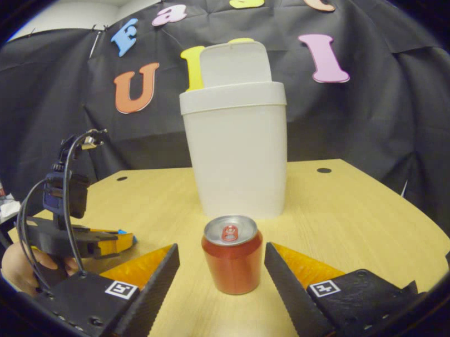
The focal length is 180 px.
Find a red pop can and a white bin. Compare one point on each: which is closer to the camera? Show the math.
Red pop can: pixel (231, 242), depth ≈ 15.0 cm
White bin: pixel (233, 113), depth ≈ 29.2 cm
Depths: 15.0 < 29.2
Answer: red pop can
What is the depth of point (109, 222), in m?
0.380
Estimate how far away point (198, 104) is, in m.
0.298
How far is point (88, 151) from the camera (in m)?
0.895
